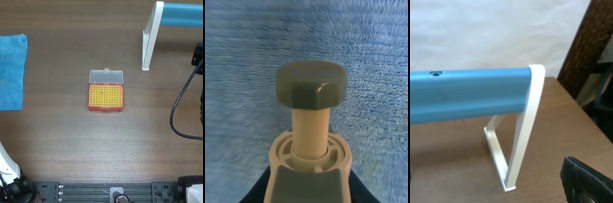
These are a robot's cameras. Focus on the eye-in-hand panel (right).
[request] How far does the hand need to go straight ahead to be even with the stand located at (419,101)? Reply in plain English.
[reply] 13.4 cm along the approach axis.
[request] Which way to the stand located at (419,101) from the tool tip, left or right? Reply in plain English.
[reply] For the stand located at (419,101), it's left.
